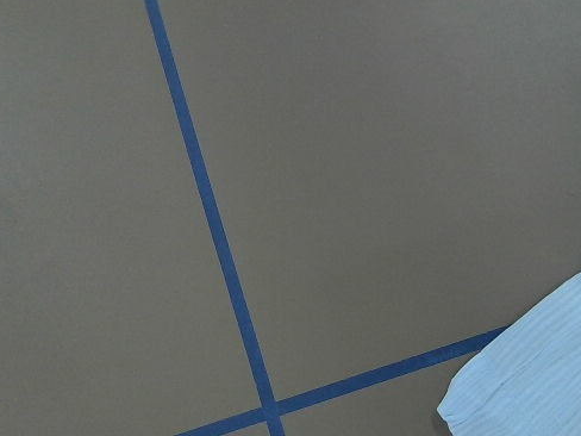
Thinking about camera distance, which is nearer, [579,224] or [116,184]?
[579,224]

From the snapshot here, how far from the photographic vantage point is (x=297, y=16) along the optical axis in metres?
0.45

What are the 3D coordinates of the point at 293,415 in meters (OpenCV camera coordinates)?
(0.002, 0.138, 0.382)

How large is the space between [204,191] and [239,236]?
45 millimetres

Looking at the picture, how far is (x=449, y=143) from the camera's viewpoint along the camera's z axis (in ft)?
1.36

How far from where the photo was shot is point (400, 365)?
0.38 m

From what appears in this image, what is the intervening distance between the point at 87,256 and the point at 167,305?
7.2 centimetres

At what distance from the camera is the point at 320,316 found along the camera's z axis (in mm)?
395

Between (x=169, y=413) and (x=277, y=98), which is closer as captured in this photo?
(x=169, y=413)

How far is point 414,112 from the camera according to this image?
16.65 inches

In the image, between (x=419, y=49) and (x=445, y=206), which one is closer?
(x=445, y=206)

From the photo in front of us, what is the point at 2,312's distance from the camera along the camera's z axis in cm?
41.9

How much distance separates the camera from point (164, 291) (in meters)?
0.41

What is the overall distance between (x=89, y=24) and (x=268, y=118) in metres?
0.17

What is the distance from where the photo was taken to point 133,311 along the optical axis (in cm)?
41.0

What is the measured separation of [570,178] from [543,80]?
0.08 metres

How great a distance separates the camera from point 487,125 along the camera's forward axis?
41.5 cm

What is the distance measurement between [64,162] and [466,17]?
1.090 feet

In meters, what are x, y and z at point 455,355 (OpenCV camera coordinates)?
(0.116, 0.097, 0.380)

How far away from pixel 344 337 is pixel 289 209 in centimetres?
10.3

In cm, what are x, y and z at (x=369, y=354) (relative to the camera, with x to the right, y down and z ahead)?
(5.6, 9.7, 38.5)
